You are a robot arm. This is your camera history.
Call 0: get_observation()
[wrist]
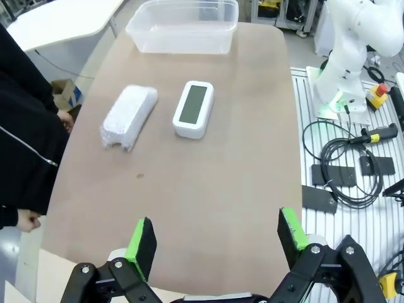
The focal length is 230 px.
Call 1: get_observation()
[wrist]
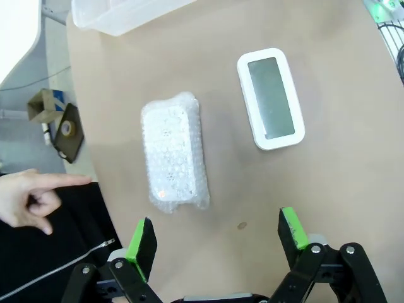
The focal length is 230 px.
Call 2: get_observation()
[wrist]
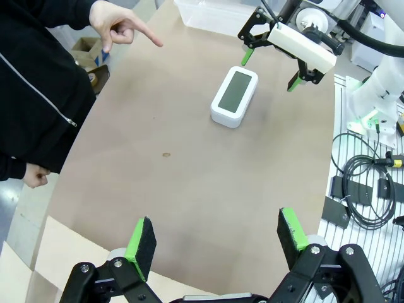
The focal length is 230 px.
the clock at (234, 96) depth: 47.8 centimetres.
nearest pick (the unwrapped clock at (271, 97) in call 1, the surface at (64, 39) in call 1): The unwrapped clock at (271, 97) in call 1.
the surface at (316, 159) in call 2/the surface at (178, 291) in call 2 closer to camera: The surface at (178, 291) in call 2.
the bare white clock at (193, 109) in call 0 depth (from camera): 50.9 centimetres.
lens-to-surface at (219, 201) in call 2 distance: 45.0 centimetres.
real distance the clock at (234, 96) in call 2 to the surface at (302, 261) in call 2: 43.3 centimetres.
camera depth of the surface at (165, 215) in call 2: 44.6 centimetres.
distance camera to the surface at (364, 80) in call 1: 29.1 centimetres.
